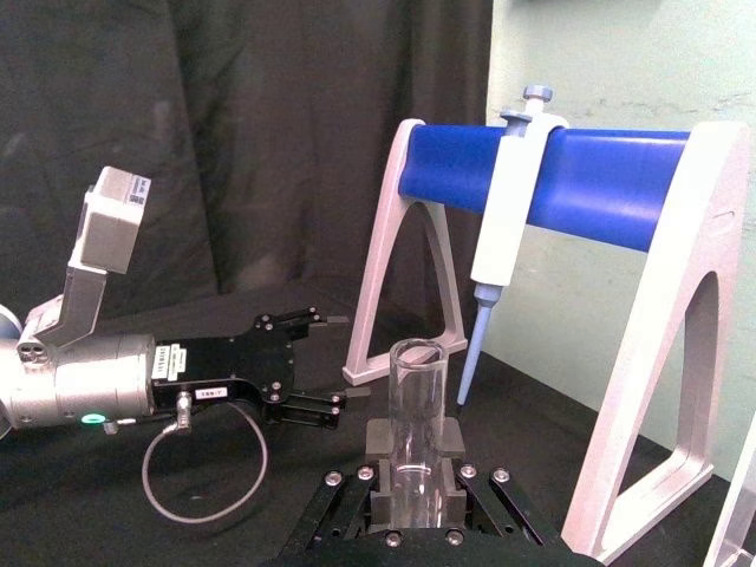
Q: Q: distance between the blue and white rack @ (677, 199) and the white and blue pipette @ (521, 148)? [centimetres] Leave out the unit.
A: 10.0
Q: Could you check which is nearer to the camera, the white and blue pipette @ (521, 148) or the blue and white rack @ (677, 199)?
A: blue and white rack
